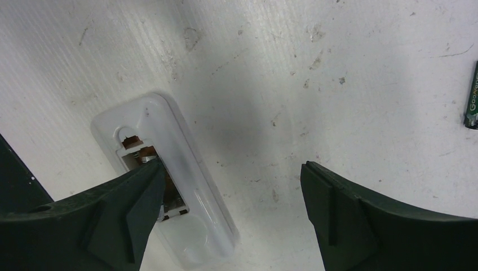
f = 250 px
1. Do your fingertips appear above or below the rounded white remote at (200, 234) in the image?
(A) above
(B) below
(A)
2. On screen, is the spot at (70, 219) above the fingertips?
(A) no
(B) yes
(A)
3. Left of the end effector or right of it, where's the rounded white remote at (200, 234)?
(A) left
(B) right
(A)
